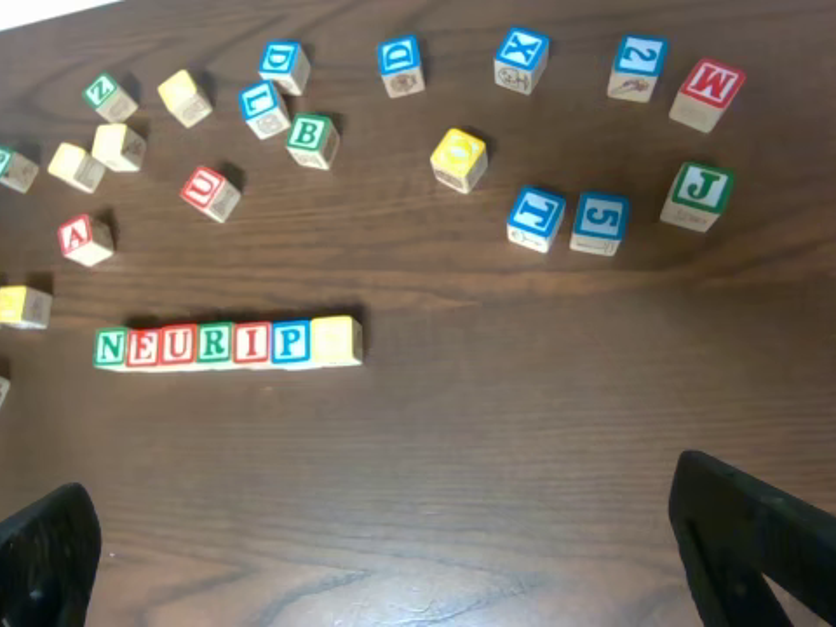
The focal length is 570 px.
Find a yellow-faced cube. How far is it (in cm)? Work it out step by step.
Pixel: (458, 159)
Edges: (435, 148), (483, 172)
Apparent span = √((483 - 435)² + (172 - 148)²) = 54 px
Real span ≈ 3.9 cm
Depth = focal length · real span / apparent span = 570 · 3.9 / 54 = 41.2 cm
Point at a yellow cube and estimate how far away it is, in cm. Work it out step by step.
Pixel: (333, 331)
Edges: (310, 341), (361, 341)
Apparent span = 361 - 310 = 51 px
Real span ≈ 3.5 cm
Depth = focal length · real span / apparent span = 570 · 3.5 / 51 = 39.1 cm
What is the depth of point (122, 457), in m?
0.448
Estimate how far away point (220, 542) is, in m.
0.411
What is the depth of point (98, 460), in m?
0.453
